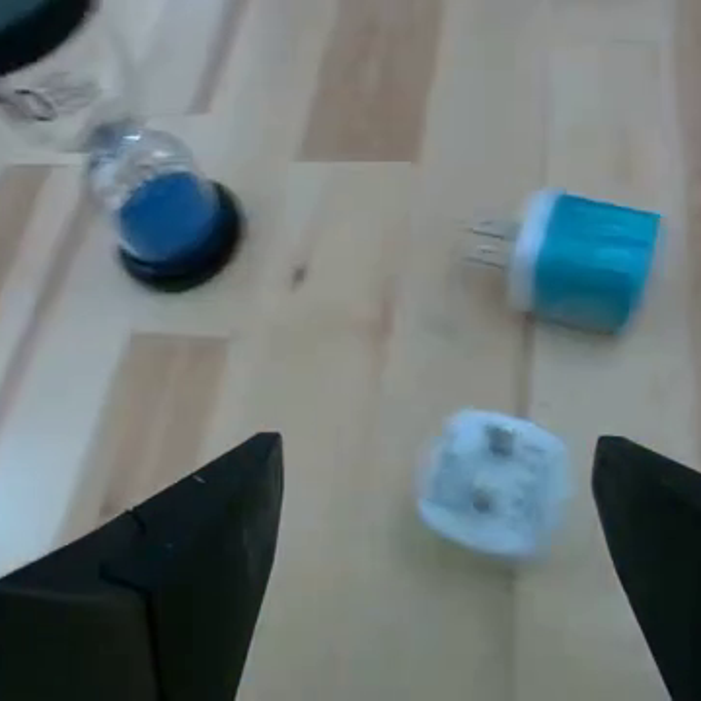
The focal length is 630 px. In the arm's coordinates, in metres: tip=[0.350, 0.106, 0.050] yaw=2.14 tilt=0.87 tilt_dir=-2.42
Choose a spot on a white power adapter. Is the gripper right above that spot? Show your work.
White power adapter: at (493, 489)
Where the gripper would land: (455, 504)
Gap right in the picture: about 0.009 m
Gap up in the picture: about 0.003 m
Picture right, in the arm's axes = (cos(yaw), sin(yaw)) = (cos(2.14), sin(2.14)) = (-0.539, 0.842)
Picture up, in the arm's axes = (-sin(yaw), cos(yaw)) = (-0.842, -0.539)
Move = gap right * picture right + gap up * picture up = 0.009 * (-0.539, 0.842) + 0.003 * (-0.842, -0.539) = (-0.007, 0.006) m
New position = tip + move = (0.350, 0.106) + (-0.007, 0.006) = (0.343, 0.112) m
Length of the move = sqrt((-0.007)^2 + 0.006^2) = 0.009 m
Lined up (within 0.02 m)? 0.009 < 0.02, so yes
